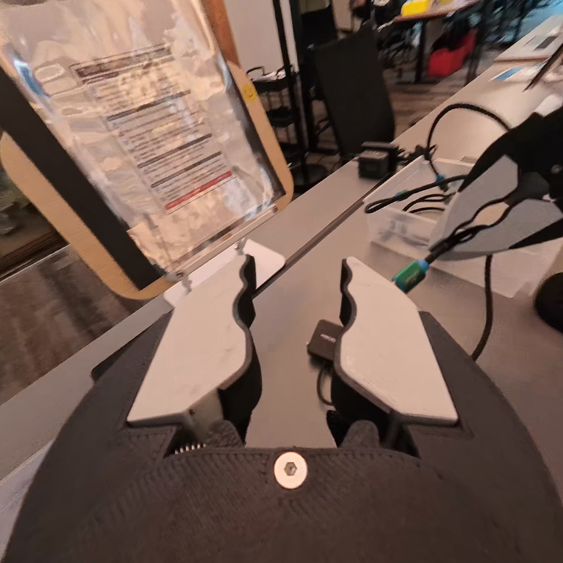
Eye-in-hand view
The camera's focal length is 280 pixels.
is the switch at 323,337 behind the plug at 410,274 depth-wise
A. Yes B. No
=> A
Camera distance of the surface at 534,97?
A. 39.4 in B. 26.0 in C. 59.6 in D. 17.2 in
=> A
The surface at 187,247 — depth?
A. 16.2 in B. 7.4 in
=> A
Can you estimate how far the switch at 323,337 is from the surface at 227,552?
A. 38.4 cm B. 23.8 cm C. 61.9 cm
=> A
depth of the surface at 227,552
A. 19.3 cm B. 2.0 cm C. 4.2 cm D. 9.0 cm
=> C
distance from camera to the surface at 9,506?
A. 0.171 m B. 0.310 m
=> B
